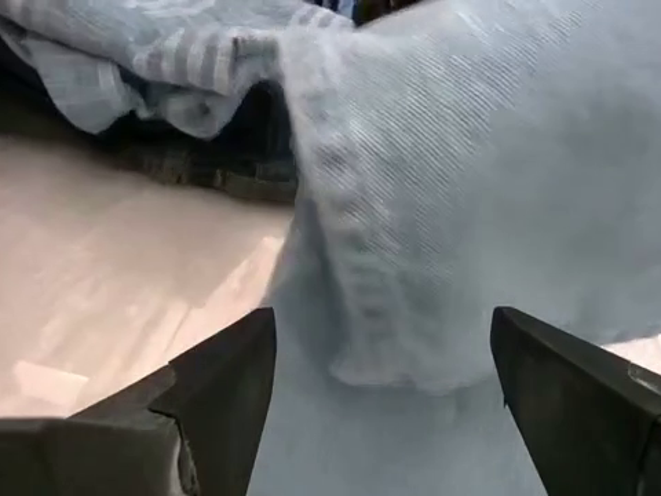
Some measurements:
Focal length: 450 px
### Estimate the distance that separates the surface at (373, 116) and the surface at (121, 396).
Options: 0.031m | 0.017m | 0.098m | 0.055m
0.098m

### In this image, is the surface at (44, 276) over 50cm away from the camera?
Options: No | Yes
No

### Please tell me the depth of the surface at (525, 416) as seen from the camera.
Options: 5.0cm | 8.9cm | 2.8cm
8.9cm

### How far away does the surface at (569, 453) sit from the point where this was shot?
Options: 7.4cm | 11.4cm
7.4cm

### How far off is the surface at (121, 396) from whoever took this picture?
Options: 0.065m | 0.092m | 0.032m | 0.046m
0.065m

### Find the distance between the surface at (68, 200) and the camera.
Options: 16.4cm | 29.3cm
29.3cm

